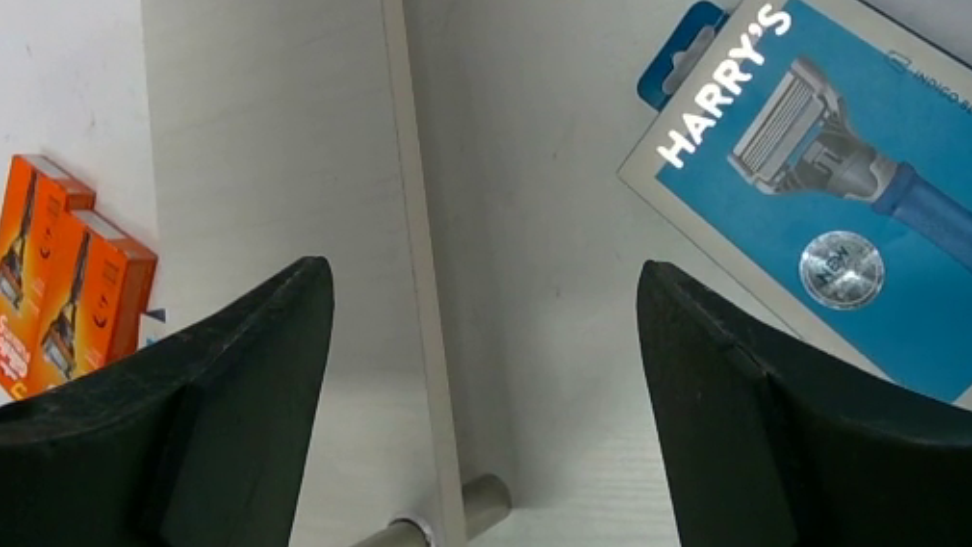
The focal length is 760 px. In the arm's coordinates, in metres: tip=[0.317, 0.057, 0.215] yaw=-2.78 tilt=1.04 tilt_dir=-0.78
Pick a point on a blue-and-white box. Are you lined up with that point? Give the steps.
Blue-and-white box: at (905, 212)
Going straight down, the gripper lands at: (742, 226)
Error right in the picture ≈ 0.056 m
Error up in the picture ≈ 0.007 m
Picture right, in the arm's axes = (cos(yaw), sin(yaw)) = (cos(-2.78), sin(-2.78)) = (-0.935, -0.354)
Picture up, in the arm's axes = (-sin(yaw), cos(yaw)) = (0.354, -0.935)
Move = error right · picture right + error up · picture up = 0.056 · (-0.935, -0.354) + 0.007 · (0.354, -0.935) = (-0.050, -0.026) m
New position = tip + move = (0.317, 0.057) + (-0.050, -0.026) = (0.267, 0.031) m
Length of the move = √((-0.050)² + (-0.026)²) = 0.056 m
Lined up (within 0.02 m)? 0.056 ≥ 0.02, so no
